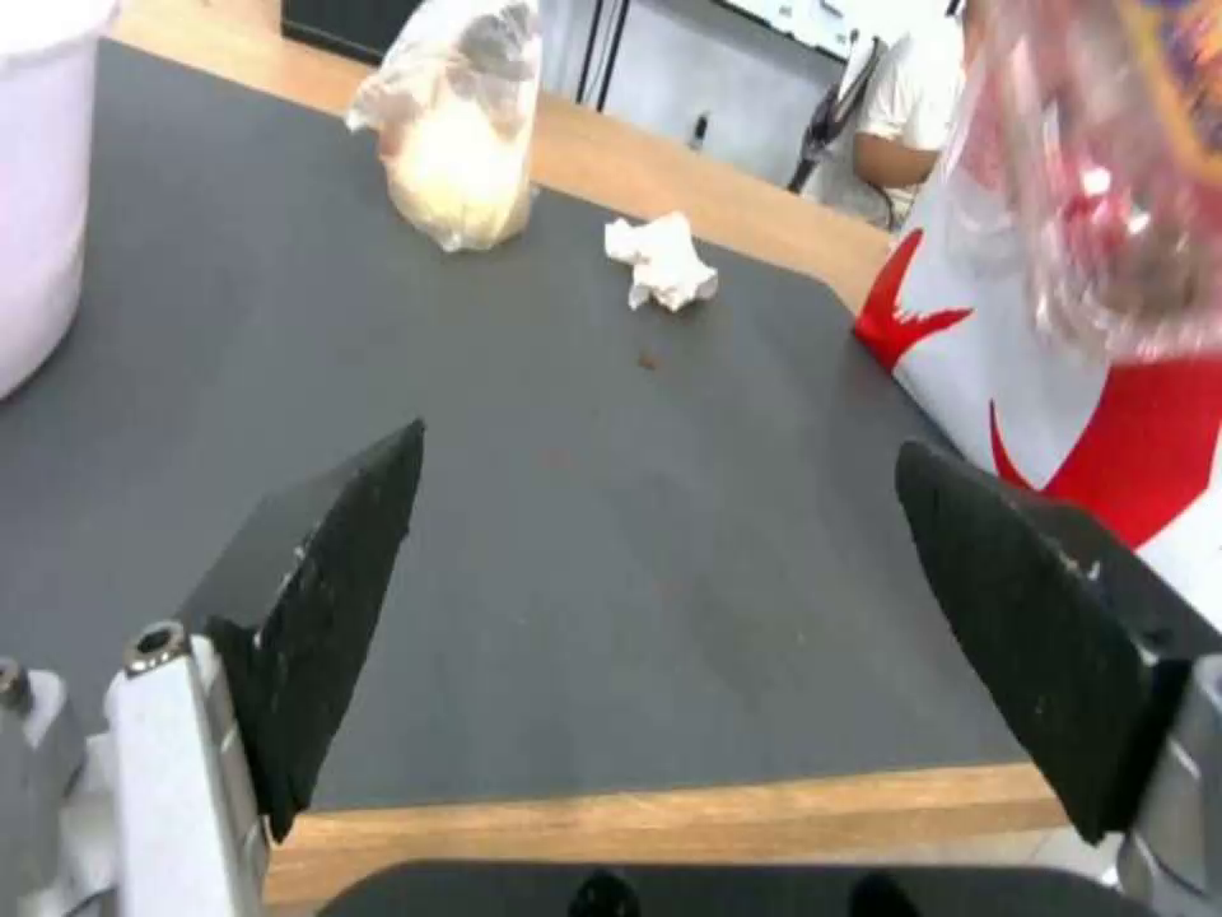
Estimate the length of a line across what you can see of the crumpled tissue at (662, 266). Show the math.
Real size ~ 6.6 cm
Endpoints: (641, 221), (682, 308)
Size in pixels = sqrt((682 - 641)**2 + (308 - 221)**2) = 96 px
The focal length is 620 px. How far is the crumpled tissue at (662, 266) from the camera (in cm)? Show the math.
Distance from the camera = focal length * real size / size in pixels = 620 * 6.6 / 96 = 42.6 cm
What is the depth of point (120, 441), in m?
0.202
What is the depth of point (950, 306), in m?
0.425
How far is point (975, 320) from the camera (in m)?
0.404
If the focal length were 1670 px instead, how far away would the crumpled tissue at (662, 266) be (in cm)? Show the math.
Distance from the camera = focal length * real size / size in pixels = 1670 * 6.6 / 96 = 114.8 cm
